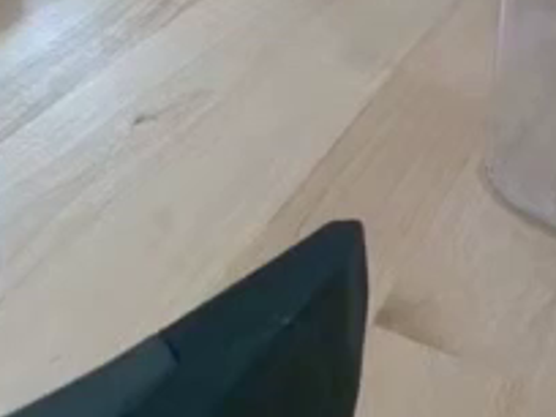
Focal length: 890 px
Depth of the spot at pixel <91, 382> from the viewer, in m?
Roughly 0.073 m from the viewpoint.

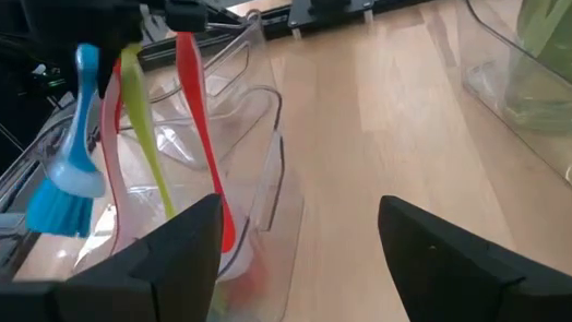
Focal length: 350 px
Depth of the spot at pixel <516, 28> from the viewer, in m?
Roughly 0.271 m from the viewpoint.

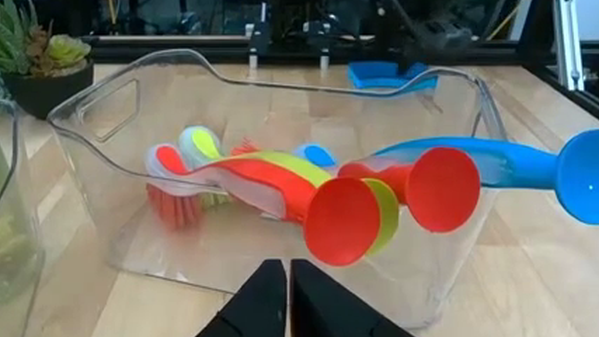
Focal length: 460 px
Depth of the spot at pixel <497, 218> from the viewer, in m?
Roughly 0.374 m from the viewpoint.

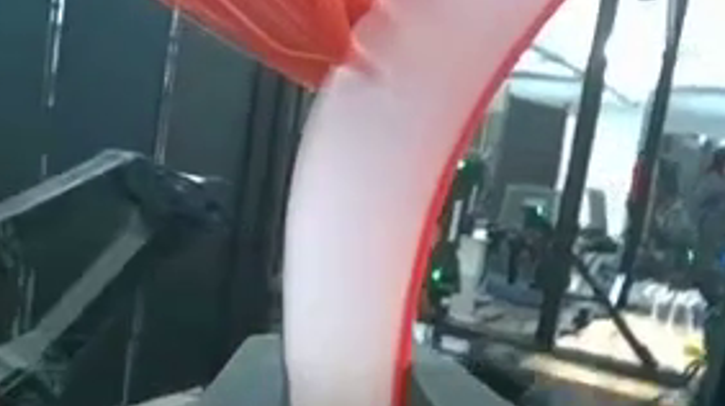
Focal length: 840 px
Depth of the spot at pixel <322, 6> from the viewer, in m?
Roughly 0.087 m from the viewpoint.

